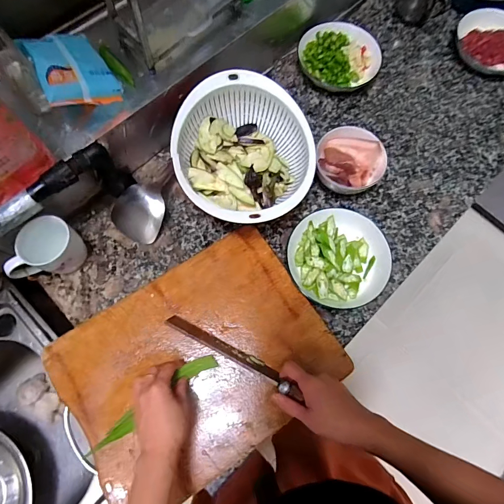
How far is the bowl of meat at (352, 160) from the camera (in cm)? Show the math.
Opposite edges: (317, 160), (387, 160)
Actual size ≈ 12.8 cm
Apparent size = 387 - 317 = 70 px
Focal length ≈ 330 px
Distance = focal length × actual size / apparent size = 330 × 12.8 / 70 = 60.3 cm
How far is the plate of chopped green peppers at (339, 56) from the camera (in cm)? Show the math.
Opposite edges: (298, 56), (381, 56)
Actual size ≈ 17.9 cm
Apparent size = 381 - 298 = 83 px
Distance = focal length × actual size / apparent size = 330 × 17.9 / 83 = 71.2 cm
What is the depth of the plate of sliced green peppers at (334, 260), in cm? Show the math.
Opposite edges: (287, 258), (391, 258)
Actual size ≈ 17.9 cm
Apparent size = 391 - 287 = 104 px
Distance = focal length × actual size / apparent size = 330 × 17.9 / 104 = 56.8 cm
